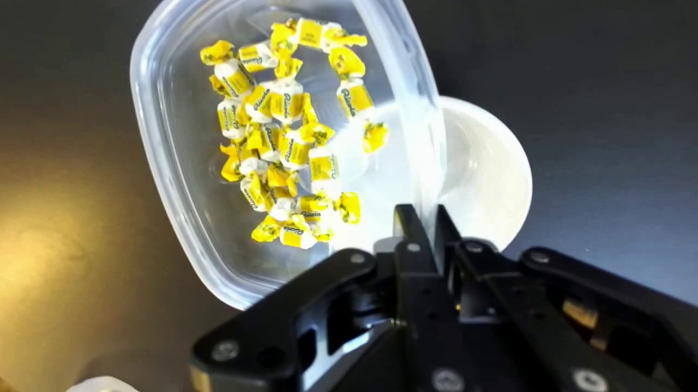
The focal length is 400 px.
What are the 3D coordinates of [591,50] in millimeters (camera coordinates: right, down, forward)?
(183, -111, 304)

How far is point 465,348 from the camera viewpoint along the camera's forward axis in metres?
0.076

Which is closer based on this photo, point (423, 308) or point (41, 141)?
point (423, 308)

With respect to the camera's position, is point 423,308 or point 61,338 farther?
point 61,338

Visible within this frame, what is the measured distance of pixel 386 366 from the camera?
0.271 feet

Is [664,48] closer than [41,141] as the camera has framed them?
Yes

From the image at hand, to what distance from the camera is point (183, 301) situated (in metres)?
0.448

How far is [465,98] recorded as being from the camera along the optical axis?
329 millimetres

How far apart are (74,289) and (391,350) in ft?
1.633

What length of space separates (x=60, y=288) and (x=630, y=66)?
1.986 ft

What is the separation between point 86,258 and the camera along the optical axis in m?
0.437

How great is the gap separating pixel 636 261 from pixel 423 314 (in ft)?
1.331

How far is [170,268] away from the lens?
1.406 ft

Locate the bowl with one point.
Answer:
[499,163]

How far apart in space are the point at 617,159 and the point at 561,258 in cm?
28.2

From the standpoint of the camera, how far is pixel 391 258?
129mm

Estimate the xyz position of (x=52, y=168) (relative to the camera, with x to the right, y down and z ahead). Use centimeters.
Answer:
(-29.3, -2.8, 39.4)

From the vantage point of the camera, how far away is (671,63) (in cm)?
30.3
